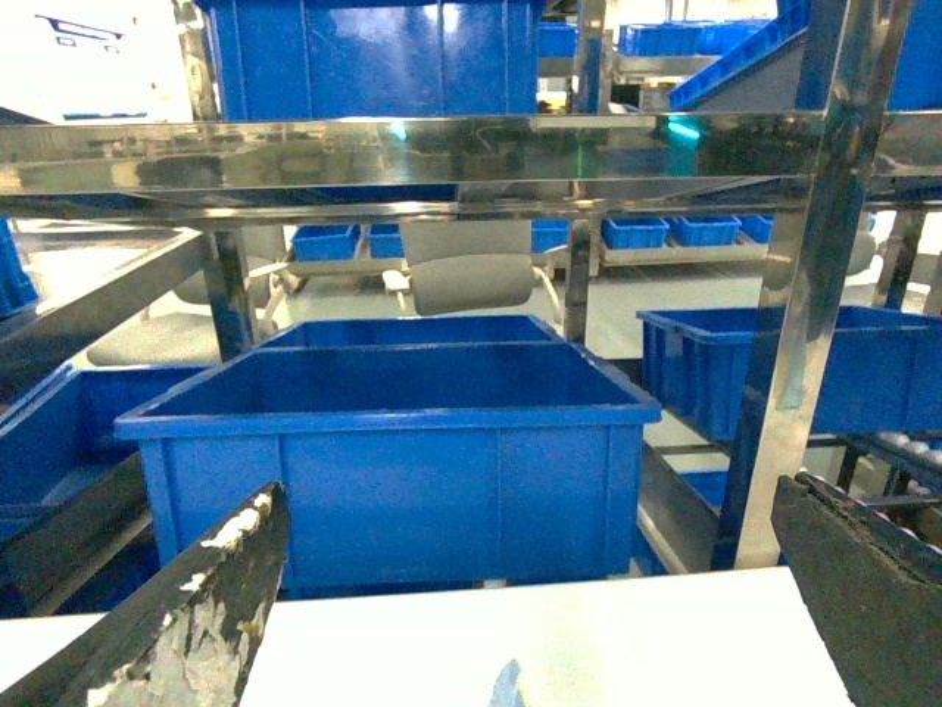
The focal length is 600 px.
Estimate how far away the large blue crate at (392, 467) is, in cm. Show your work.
Real span ~ 42.9 cm
Edge pixels: (146, 477), (639, 458)
Span in the image = sqrt((639 - 146)**2 + (477 - 458)**2) = 493 px
Distance = focal length * real span / span in the image = 600 * 42.9 / 493 = 52.2 cm
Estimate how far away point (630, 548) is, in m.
0.551
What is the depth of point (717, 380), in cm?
89.2
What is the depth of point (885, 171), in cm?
37.8
